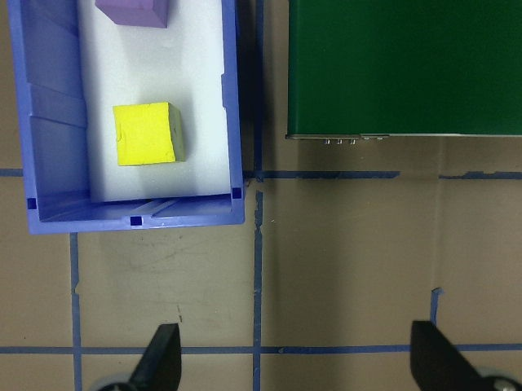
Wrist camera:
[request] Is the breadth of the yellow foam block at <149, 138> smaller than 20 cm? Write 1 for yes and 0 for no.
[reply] 1
